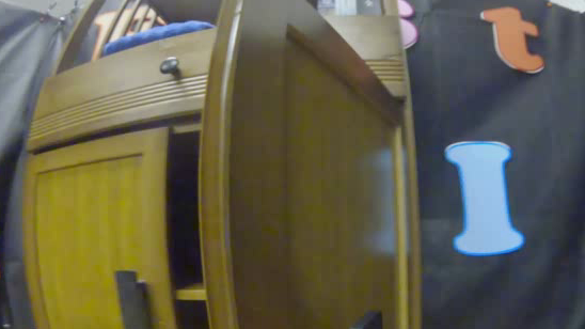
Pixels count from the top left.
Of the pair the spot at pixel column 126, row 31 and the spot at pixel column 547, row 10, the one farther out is the spot at pixel column 547, row 10.
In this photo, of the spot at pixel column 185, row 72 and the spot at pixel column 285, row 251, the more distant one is the spot at pixel column 185, row 72.
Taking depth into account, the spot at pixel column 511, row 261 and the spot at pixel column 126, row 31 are 118.3 cm apart.
